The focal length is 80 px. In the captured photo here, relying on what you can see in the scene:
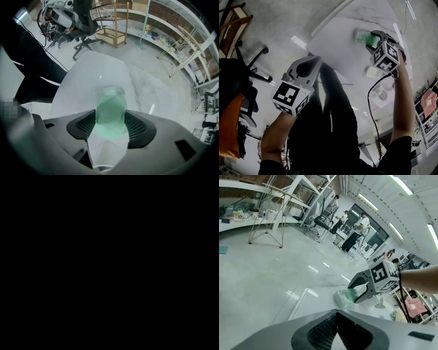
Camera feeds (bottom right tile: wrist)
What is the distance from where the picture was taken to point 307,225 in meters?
2.51

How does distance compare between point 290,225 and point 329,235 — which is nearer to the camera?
point 290,225

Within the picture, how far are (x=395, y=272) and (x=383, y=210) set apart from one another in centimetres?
491.4

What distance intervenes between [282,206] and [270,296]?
4.312ft

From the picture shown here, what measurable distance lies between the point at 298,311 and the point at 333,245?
2.60 metres

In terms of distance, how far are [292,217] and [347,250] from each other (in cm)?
210.3

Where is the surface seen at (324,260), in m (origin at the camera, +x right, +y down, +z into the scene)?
(-0.080, -0.035, 1.488)

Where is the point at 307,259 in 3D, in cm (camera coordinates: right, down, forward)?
(-31.8, -5.5, 122.3)

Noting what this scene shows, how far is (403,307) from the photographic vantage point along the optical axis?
163.6cm

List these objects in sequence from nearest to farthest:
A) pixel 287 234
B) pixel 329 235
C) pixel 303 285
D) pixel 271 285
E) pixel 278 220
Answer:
pixel 271 285 < pixel 303 285 < pixel 278 220 < pixel 287 234 < pixel 329 235

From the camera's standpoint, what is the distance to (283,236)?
1.31 meters

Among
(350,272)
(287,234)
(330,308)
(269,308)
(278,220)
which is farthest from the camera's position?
(350,272)

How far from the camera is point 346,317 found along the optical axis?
0.07 m

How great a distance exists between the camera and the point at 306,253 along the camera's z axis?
131.3cm

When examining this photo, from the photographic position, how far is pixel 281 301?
0.55 m

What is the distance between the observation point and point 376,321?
6.0 centimetres

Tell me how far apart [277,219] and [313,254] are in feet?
2.89

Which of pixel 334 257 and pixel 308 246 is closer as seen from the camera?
pixel 308 246

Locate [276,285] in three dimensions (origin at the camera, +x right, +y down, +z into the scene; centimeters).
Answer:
(-46.3, 18.7, 62.3)

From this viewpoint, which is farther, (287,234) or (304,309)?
(287,234)

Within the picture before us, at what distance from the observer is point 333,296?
31.8 cm

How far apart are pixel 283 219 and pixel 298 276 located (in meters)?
1.31

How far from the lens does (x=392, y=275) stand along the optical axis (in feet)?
0.63
